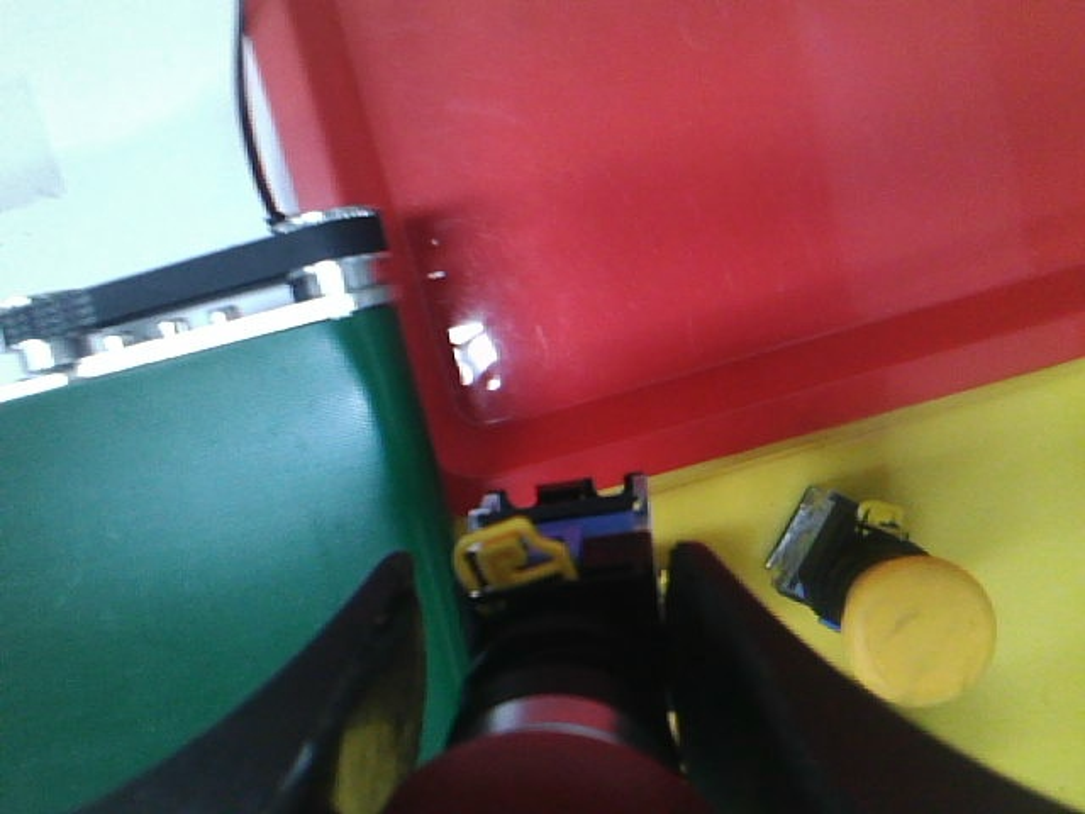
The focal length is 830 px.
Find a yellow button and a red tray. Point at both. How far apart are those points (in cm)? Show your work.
Yellow button: pixel (918, 626), depth ~ 21.3 cm
Red tray: pixel (702, 229), depth ~ 27.7 cm
Offset in the image plane ~ 12.0 cm
Depth offset = 27.7 - 21.3 = 6.4 cm
Total distance = sqrt(offset in the image plane**2 + depth offset**2) = sqrt(12.0**2 + 6.4**2) = 13.6 cm
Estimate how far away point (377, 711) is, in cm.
8.6
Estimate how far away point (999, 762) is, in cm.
29.6
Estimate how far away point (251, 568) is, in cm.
21.7
